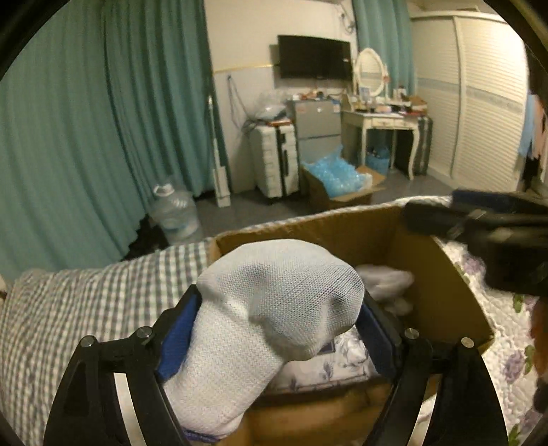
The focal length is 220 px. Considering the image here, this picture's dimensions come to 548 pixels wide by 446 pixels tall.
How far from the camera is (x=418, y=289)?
0.652 ft

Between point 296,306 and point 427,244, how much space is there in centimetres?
18.4

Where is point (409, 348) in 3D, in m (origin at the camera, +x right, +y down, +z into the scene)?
(0.050, 0.046, 0.060)

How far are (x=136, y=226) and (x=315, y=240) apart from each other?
1786 mm

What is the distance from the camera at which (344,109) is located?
5.829ft

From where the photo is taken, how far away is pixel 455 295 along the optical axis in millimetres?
144

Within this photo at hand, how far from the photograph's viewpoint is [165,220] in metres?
1.285

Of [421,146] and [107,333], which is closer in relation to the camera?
[107,333]

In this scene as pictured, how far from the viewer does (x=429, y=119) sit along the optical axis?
5.444 feet

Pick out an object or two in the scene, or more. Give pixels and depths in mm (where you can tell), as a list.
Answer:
- brown cardboard box (450, 293): 151 mm
- pale blue mesh sock (270, 311)

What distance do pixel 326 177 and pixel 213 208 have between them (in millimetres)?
996

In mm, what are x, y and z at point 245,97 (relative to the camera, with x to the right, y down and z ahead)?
(-242, -1063, 1626)

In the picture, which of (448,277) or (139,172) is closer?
(448,277)

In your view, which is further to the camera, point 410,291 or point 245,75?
point 245,75

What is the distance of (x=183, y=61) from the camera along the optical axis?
134.8 cm

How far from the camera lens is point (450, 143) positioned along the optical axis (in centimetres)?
165.7

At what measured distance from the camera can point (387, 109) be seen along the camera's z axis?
1.659 metres

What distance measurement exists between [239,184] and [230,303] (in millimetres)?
1999
